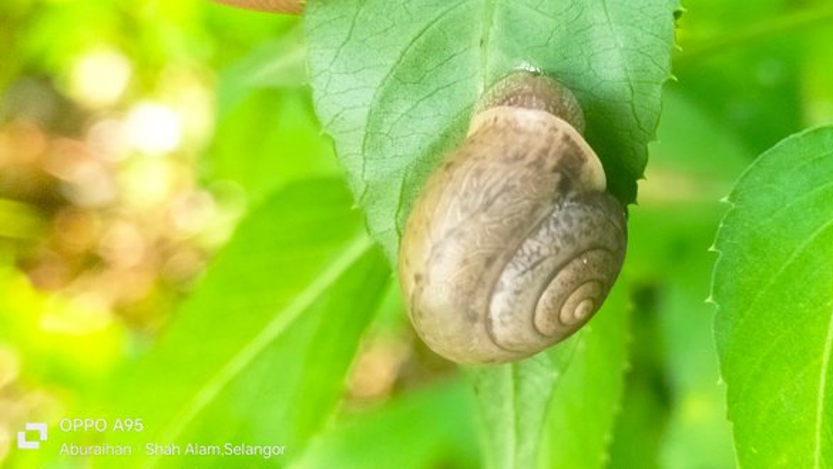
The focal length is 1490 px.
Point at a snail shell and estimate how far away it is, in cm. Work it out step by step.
Location: (513, 230)
Edges: (473, 361), (558, 84)
Size in pixels = √((558 - 473)² + (361 - 84)²) = 290 px
Actual size ≈ 1.6 cm
Depth = focal length × actual size / size in pixels = 1490 × 1.6 / 290 = 8.2 cm
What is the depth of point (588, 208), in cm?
8.3
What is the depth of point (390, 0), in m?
0.086
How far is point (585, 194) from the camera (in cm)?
8.3
